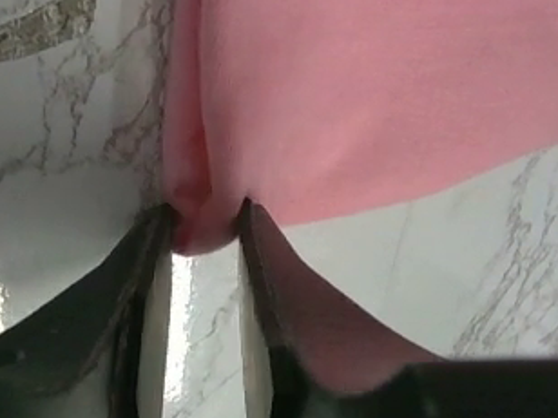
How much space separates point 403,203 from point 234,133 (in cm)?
8.0

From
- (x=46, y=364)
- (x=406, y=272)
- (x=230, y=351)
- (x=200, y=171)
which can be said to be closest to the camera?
(x=46, y=364)

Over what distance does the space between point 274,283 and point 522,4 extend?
4.86 inches

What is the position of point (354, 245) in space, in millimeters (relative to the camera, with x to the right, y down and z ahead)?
(21, 10, 204)

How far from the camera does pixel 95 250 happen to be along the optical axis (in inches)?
5.66

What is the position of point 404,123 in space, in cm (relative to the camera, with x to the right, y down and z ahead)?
(3.1, -2.1, 17.8)

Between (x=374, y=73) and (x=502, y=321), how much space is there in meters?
0.178

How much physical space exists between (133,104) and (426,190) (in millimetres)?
101

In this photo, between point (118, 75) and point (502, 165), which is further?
point (502, 165)

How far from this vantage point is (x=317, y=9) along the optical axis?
0.466 feet

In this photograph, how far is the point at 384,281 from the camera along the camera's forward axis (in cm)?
22.7

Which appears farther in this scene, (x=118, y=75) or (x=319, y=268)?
(x=319, y=268)

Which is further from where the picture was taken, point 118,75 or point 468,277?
point 468,277

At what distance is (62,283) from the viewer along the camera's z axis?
143 mm

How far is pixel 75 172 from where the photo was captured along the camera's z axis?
0.130 m

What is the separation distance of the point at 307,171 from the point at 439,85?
0.043 meters

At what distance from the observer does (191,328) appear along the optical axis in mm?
178

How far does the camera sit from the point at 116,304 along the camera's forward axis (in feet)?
0.298

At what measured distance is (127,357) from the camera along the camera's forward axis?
0.242ft

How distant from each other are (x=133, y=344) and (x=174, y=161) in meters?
0.069

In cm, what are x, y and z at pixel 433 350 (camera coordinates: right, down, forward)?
(5.7, 5.2, 27.8)

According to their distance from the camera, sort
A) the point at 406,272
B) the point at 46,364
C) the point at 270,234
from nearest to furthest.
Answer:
the point at 46,364
the point at 270,234
the point at 406,272

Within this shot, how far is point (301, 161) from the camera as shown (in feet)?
0.529
